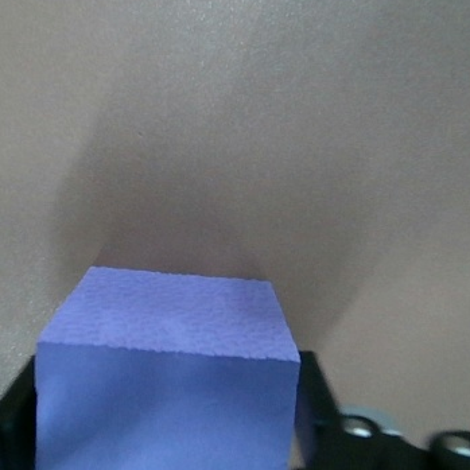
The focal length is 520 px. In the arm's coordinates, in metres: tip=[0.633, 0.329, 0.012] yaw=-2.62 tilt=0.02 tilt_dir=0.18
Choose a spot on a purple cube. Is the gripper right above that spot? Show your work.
Purple cube: pixel (163, 388)
Going straight down, the gripper lands at: (173, 371)
Error right in the picture ≈ 0.002 m
Error up in the picture ≈ 0.018 m, ignoring height (the point only appears below the landing spot because of the viewpoint)
Picture right, in the arm's axes = (cos(yaw), sin(yaw)) = (cos(-2.62), sin(-2.62)) = (-0.867, -0.498)
Picture up, in the arm's axes = (-sin(yaw), cos(yaw)) = (0.498, -0.867)
Move = error right · picture right + error up · picture up = 0.002 · (-0.867, -0.498) + 0.018 · (0.498, -0.867) = (0.007, -0.017) m
New position = tip + move = (0.633, 0.329) + (0.007, -0.017) = (0.640, 0.312) m
Distance to move = √(0.007² + (-0.017)²) = 0.018 m
Lined up (within 0.02 m)? 0.018 < 0.02, so yes
